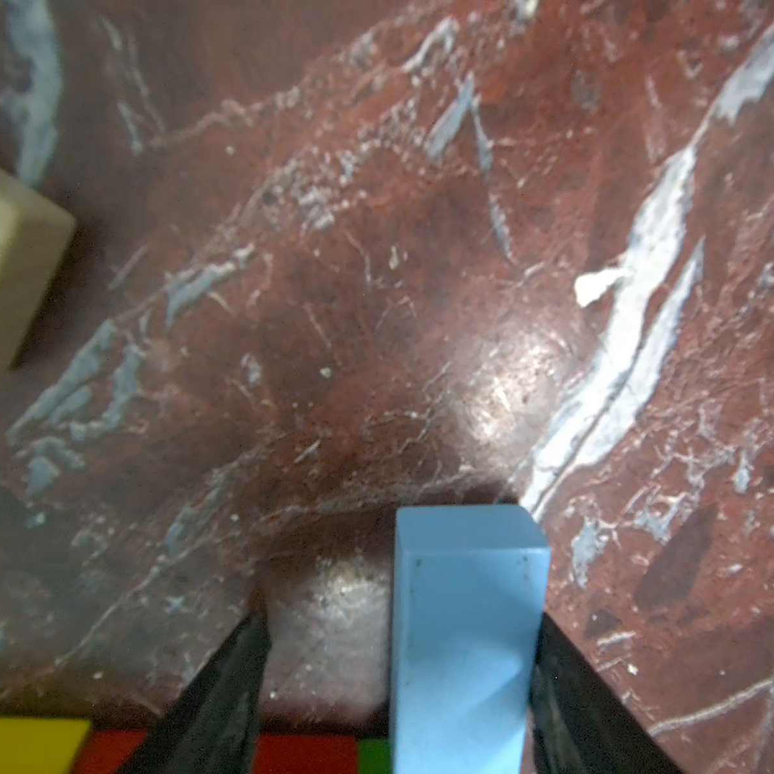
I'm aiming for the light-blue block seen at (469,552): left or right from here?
right
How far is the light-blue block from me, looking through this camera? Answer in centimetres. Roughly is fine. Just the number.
8
